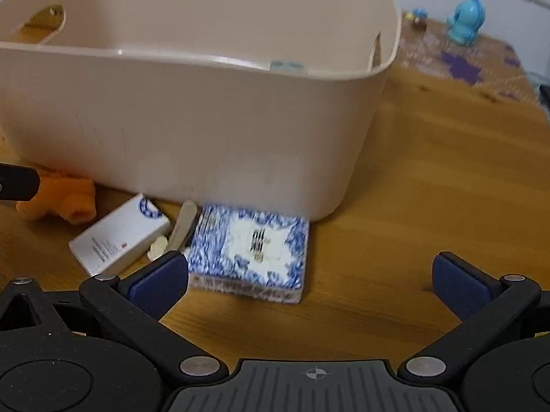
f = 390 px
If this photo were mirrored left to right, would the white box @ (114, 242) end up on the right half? yes
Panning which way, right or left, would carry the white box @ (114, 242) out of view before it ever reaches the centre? right
